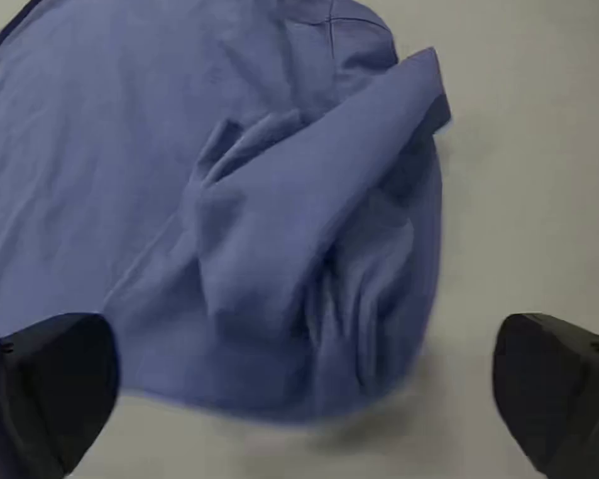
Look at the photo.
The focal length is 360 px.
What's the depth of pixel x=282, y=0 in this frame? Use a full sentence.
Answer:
From the viewpoint of this photo, pixel x=282, y=0 is 0.196 m away.
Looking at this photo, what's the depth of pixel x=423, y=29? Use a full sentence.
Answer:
Pixel x=423, y=29 appears at a camera distance of 0.169 m.
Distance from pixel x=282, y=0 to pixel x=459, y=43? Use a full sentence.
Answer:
From pixel x=459, y=43 to pixel x=282, y=0 it is 0.118 m.
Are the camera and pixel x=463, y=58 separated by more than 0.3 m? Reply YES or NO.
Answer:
NO
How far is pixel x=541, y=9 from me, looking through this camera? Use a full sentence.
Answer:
The image puts pixel x=541, y=9 at a depth of 0.149 m.
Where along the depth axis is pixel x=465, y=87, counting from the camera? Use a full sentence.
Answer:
From where the picture was taken, pixel x=465, y=87 is about 0.155 m away.
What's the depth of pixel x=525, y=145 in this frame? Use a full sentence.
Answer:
In this image, the depth of pixel x=525, y=145 is roughly 0.143 m.
